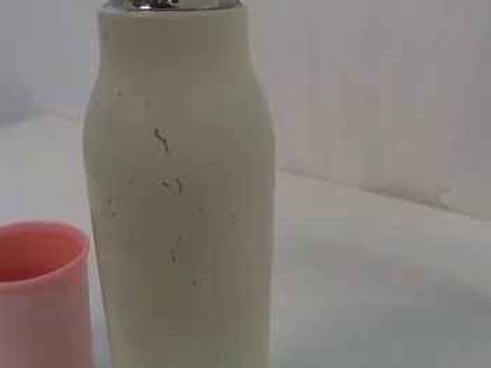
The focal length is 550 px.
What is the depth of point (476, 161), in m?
0.485
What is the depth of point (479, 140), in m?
0.476
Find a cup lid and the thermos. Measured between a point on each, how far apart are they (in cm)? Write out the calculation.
Cup lid: pixel (25, 309), depth ≈ 26.2 cm
Thermos: pixel (178, 242), depth ≈ 18.1 cm
Offset in the image plane ≈ 8.9 cm
Depth offset = 26.2 - 18.1 = 8.1 cm
Total distance = √(offset in the image plane² + depth offset²) = √(8.9² + 8.1²) = 12.0 cm
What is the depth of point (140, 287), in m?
0.191
